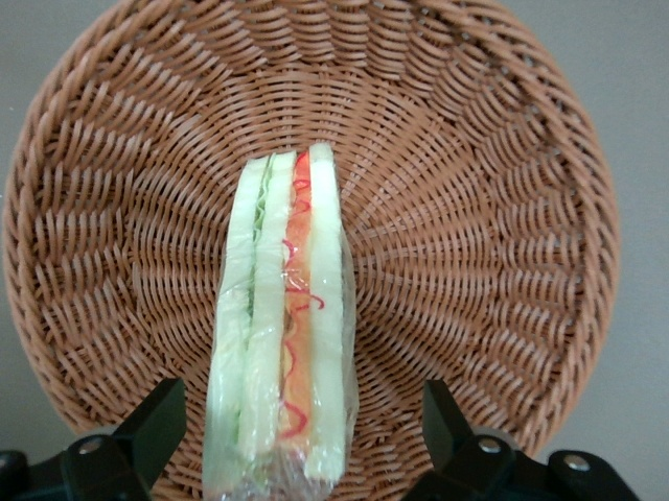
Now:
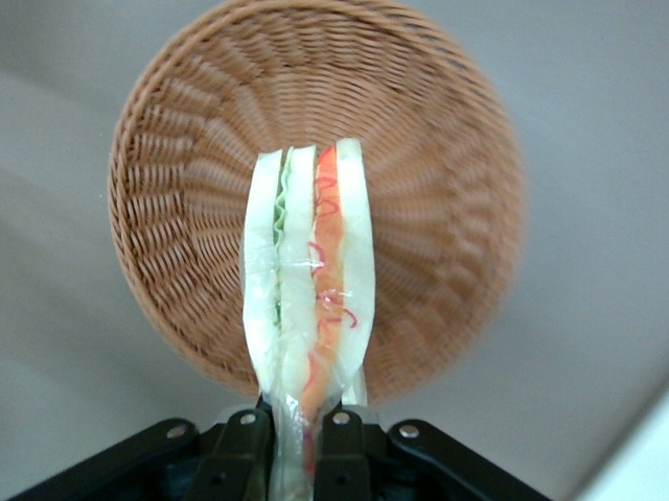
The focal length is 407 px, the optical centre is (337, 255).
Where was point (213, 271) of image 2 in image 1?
[157, 325]
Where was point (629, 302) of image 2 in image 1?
out of view
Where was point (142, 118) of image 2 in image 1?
[78, 98]
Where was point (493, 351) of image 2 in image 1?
hidden
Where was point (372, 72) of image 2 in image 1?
[419, 90]
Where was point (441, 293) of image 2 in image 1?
[467, 391]
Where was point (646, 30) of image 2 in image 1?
out of view
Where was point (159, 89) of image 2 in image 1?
[111, 58]
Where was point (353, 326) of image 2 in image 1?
moved
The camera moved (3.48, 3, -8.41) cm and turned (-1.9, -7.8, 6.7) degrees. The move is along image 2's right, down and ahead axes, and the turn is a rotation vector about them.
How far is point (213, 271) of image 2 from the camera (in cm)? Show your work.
Match in image 1: (157, 325)
Lens distortion: small
Corrected for the turn = (157, 325) rotated by (1.9, 7.8, -6.7) degrees = (228, 325)
Parallax in y = 325 - 271 = 54 px
Pixels from centre = 325 - 255 = 70 px
Depth = (focal length * move down - pixels from centre * move ahead) / parallax = (407 * 3 - 70 * (-8.41)) / 54 = (1221 - (-588.7)) / 54 = 1809.7 / 54 = 33.5 cm
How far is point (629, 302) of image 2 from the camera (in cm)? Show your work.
Match in image 1: out of view, so can't triangulate
Depth ~ 30.9 cm
